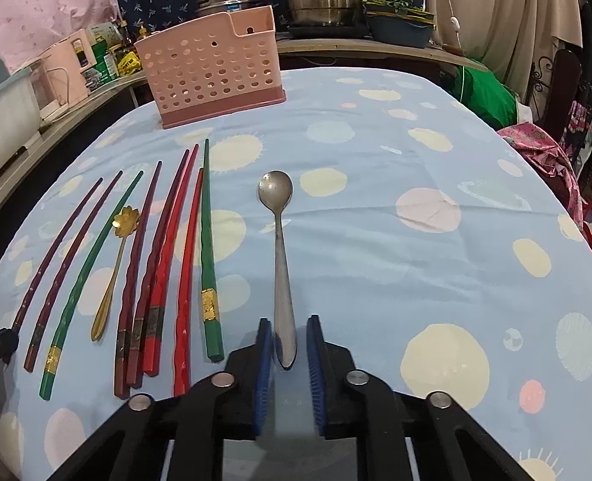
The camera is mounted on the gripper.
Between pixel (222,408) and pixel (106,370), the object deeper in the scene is pixel (106,370).
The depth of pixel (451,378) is 3.9 in.
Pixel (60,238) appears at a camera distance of 8.1 in.
